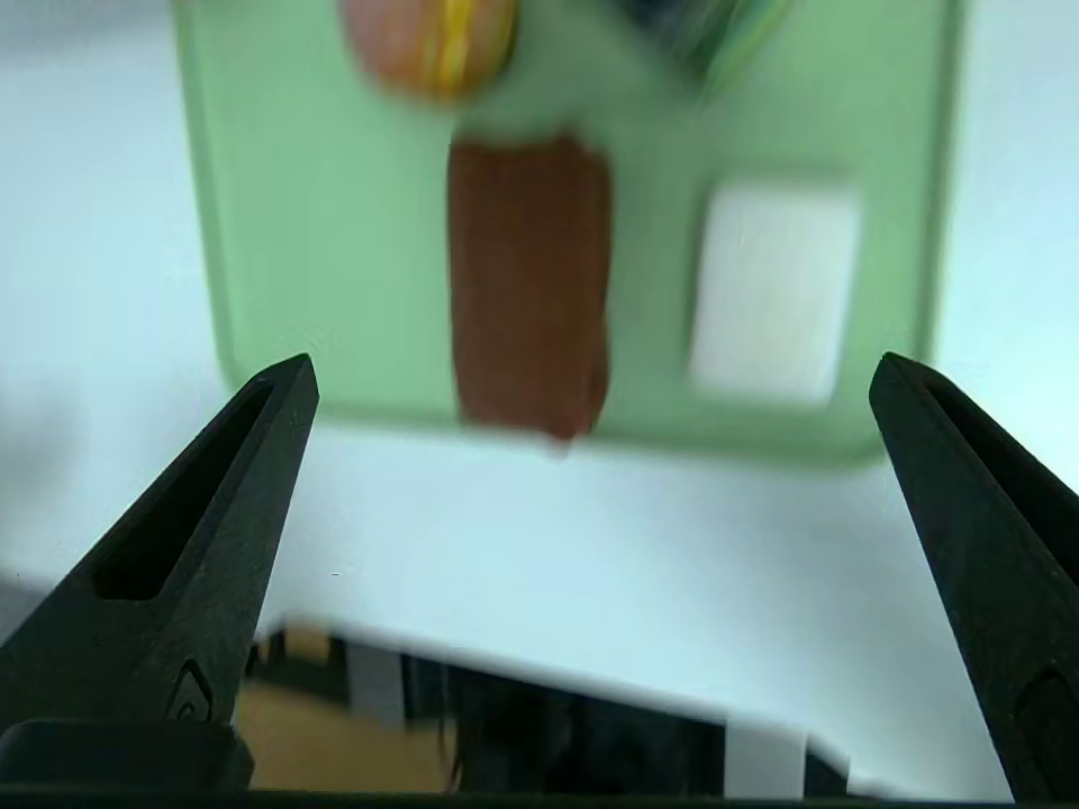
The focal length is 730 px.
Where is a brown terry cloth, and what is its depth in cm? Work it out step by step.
Location: (529, 192)
Edge pixels: (529, 145), (529, 428)
Size in pixels = 428 − 145 = 283 px
True size ≈ 11.9 cm
Depth = focal length × true size ÷ size in pixels = 730 × 11.9 ÷ 283 = 30.7 cm
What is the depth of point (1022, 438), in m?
0.29
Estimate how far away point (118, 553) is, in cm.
7.6
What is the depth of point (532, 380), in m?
0.31
